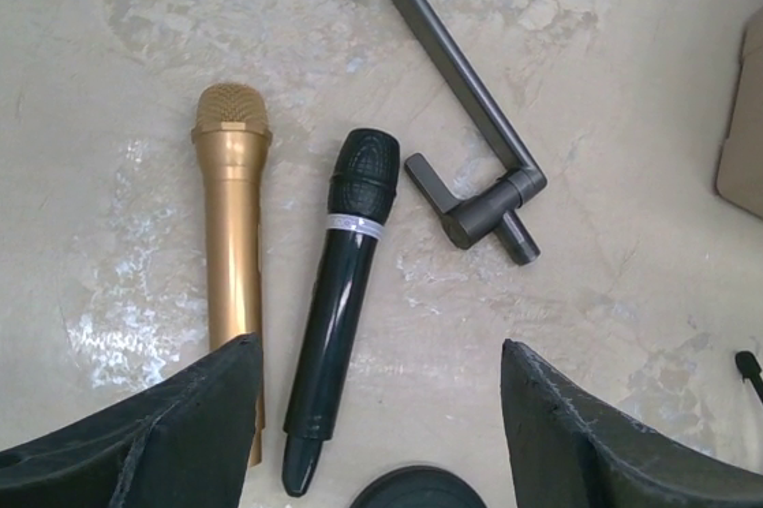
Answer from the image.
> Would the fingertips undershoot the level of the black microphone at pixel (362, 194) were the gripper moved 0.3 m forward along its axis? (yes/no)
no
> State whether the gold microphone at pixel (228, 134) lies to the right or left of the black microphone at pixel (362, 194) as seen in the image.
left
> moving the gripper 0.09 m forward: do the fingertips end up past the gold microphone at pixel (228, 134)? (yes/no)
no
